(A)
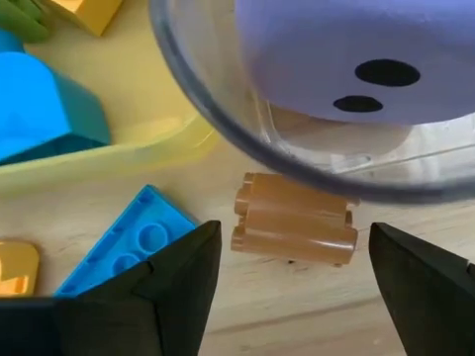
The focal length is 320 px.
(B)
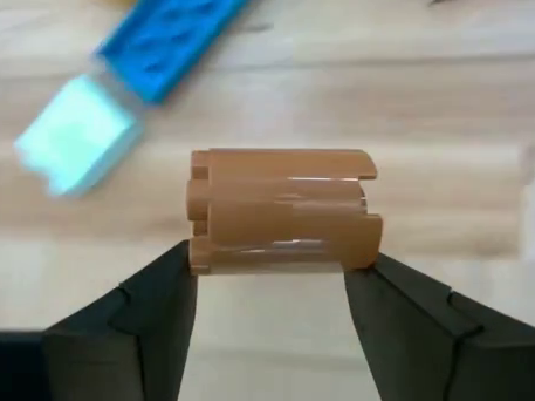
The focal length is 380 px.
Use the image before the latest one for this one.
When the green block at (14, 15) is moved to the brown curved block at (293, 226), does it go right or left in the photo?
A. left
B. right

B

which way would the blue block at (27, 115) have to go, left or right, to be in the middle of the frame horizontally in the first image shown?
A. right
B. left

A

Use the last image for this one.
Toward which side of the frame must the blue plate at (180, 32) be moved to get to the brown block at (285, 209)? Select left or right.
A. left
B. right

B

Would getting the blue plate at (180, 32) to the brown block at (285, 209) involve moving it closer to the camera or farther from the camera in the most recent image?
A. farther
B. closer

B

